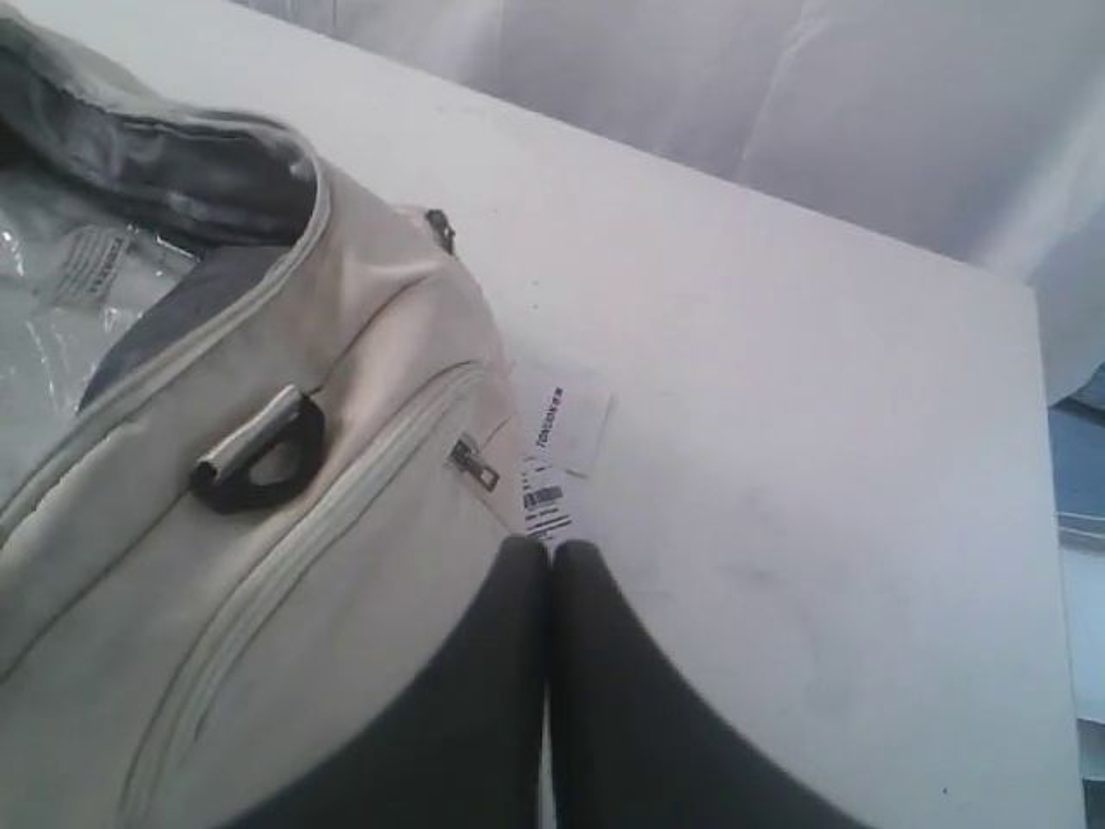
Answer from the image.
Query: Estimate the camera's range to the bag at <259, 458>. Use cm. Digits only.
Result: 28
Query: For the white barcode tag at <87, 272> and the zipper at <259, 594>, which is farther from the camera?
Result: white barcode tag
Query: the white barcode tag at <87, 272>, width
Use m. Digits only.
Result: 0.03
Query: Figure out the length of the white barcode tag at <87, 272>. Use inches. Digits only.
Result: 2
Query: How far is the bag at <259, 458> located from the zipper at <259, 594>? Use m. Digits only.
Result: 0.05
